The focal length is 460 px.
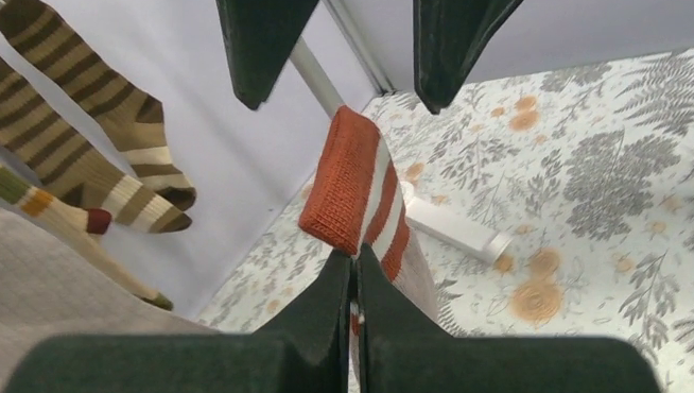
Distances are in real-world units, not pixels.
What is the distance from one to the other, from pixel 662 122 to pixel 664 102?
3.4 cm

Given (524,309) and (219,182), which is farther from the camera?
(219,182)

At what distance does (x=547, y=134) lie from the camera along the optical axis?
551 millimetres

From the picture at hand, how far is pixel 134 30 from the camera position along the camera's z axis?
2.097 ft

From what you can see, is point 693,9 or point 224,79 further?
point 224,79

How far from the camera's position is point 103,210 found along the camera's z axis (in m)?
0.564

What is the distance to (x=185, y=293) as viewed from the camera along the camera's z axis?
70.1cm

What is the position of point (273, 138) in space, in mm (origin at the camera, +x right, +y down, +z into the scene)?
(-127, -101, 798)

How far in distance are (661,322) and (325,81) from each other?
0.374 metres

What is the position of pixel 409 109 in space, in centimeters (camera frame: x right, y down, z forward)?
(11.0, -15.2, 79.5)

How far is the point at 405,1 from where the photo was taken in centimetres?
79.4

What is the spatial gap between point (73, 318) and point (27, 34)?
1.351 feet

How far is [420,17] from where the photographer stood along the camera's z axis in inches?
4.79

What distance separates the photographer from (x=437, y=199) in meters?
0.578

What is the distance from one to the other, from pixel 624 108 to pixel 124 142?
1.970 ft

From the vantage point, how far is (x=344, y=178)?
14.0 cm

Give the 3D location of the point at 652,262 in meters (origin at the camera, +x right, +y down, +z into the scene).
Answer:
(0.251, 0.054, 0.364)

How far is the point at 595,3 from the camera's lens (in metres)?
0.616

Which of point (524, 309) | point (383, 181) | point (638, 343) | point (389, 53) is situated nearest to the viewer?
point (383, 181)

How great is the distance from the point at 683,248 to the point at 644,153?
127 millimetres

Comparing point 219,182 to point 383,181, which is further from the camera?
point 219,182

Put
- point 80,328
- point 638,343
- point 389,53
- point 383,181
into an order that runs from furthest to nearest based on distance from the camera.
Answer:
point 389,53 → point 638,343 → point 80,328 → point 383,181

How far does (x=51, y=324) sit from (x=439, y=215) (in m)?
0.392
